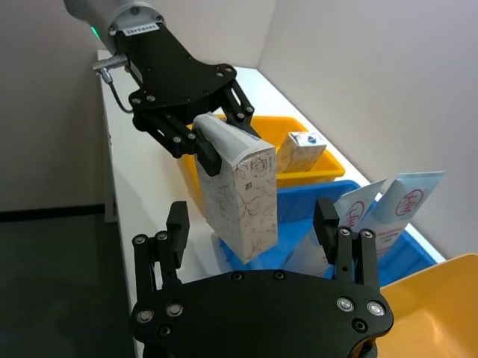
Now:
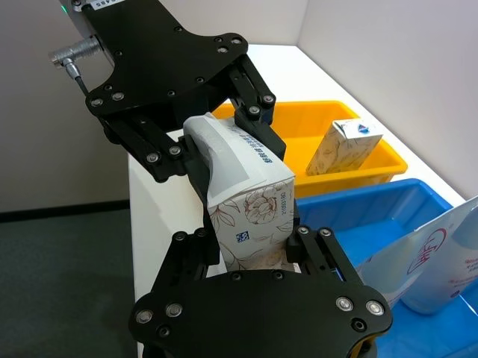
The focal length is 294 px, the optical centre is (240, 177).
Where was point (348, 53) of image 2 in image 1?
[301, 78]
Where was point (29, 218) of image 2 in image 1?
out of view
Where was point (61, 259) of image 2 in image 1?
[10, 266]
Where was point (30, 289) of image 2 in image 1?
out of view
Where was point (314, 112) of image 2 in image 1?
[273, 125]
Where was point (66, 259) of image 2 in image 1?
[15, 266]
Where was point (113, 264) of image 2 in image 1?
[68, 270]
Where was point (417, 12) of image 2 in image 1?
[353, 52]
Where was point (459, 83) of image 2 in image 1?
[383, 109]
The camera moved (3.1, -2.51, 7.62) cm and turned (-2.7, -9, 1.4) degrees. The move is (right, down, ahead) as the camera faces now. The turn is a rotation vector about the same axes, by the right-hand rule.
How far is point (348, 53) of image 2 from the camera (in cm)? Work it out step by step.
Match in image 1: (301, 78)
Lens distortion: small
Without the rotation = (301, 78) rotated by (2.7, 9, -1.4) degrees = (350, 55)
Shift in x = 350 − 348 = 2 px, too small to triangulate
Depth by eye ≈ 69.8 cm
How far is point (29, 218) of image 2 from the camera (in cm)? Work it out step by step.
Match in image 1: out of view, so can't triangulate
Depth by eye ≈ 122.6 cm
